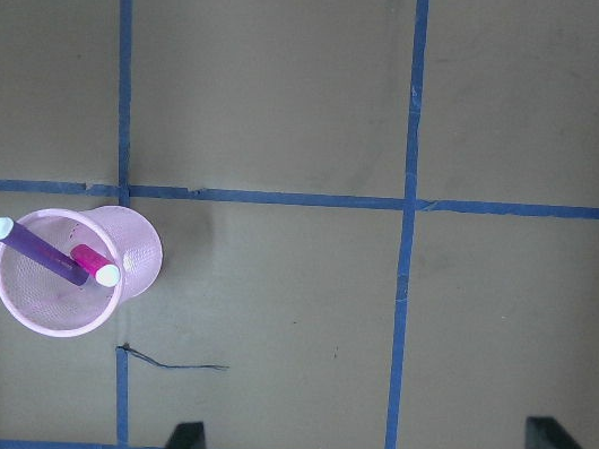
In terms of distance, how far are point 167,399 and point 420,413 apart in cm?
23.1

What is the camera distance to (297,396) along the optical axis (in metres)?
0.473

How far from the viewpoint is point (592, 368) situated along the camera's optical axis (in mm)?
456

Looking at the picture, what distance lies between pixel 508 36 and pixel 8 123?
42.6 cm

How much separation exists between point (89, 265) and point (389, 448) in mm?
306

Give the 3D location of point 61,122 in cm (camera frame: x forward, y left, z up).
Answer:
(45.8, 20.1, 8.6)

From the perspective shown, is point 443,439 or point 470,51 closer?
point 470,51

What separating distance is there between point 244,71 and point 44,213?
0.630 feet

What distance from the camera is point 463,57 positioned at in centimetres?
43.5

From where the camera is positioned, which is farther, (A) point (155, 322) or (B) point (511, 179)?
(A) point (155, 322)

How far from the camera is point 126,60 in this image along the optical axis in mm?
449

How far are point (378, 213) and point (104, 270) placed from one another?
22.3 cm

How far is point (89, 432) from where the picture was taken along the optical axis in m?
0.486

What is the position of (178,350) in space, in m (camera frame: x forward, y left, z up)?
(0.474, 0.109, -0.113)

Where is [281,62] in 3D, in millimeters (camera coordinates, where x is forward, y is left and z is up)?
(443, 14, 134)

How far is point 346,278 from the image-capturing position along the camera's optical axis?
1.507 ft

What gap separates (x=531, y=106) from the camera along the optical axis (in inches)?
17.17

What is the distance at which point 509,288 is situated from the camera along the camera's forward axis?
0.453 m

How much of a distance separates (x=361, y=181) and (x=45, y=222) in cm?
24.7

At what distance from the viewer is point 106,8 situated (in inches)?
17.55
